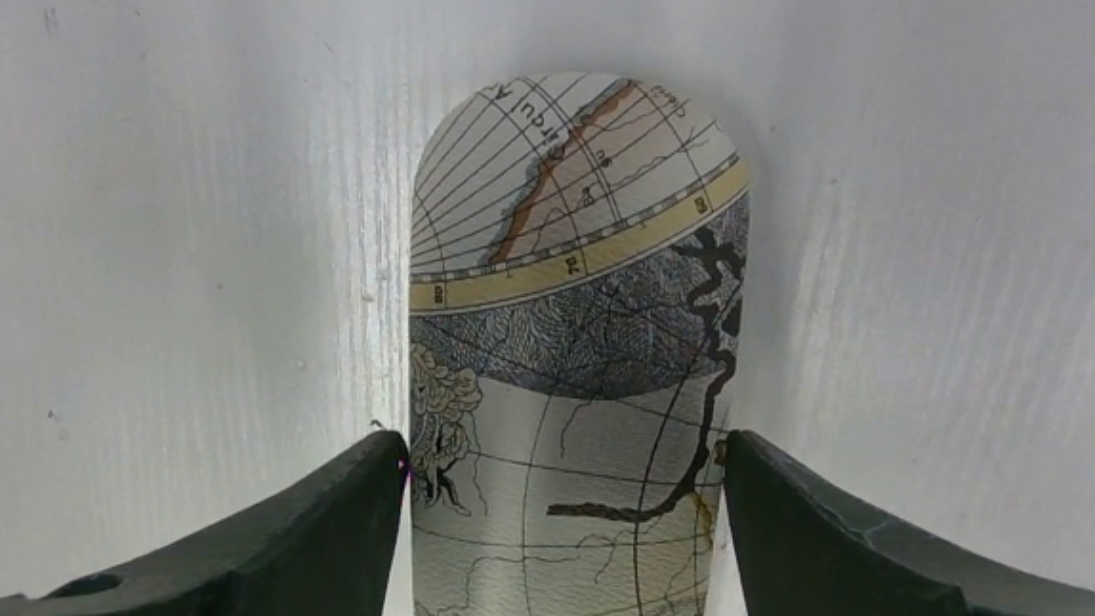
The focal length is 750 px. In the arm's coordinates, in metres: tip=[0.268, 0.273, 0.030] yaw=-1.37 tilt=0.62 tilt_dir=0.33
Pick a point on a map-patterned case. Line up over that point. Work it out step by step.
Map-patterned case: at (582, 206)
Spot straight below the gripper: (563, 445)
Error right in the image ≈ 0.005 m
Error up in the image ≈ 0.048 m
Image right, in the arm's axes = (cos(yaw), sin(yaw)) = (cos(-1.37), sin(-1.37)) = (0.199, -0.980)
Image up, in the arm's axes = (-sin(yaw), cos(yaw)) = (0.980, 0.199)
Move = error right × image right + error up × image up = 0.005 × (0.199, -0.980) + 0.048 × (0.980, 0.199) = (0.048, 0.005) m
Target = tip + move = (0.268, 0.273) + (0.048, 0.005) = (0.316, 0.278) m
Length of the move = √(0.048² + 0.005²) = 0.048 m
Lined up before moving (within 0.02 m)? 0.048 ≥ 0.02, so no
